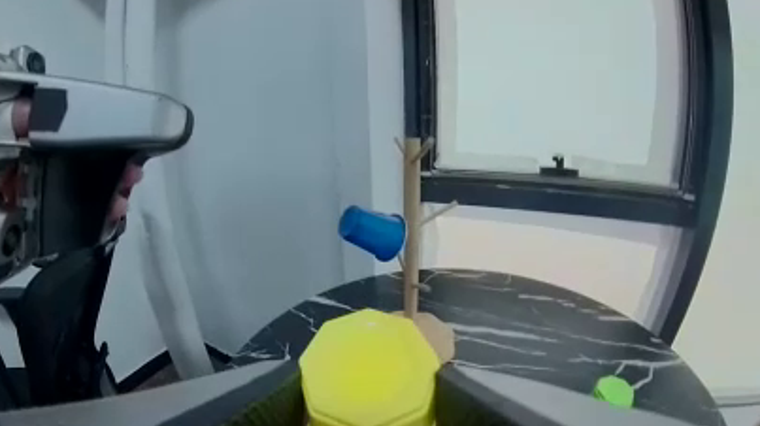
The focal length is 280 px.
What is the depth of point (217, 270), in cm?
103.9
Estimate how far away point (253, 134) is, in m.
0.769
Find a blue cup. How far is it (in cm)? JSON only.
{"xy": [374, 232], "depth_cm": 37.4}
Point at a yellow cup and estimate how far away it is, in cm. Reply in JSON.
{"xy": [370, 366], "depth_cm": 10.1}
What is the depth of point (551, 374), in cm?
37.1
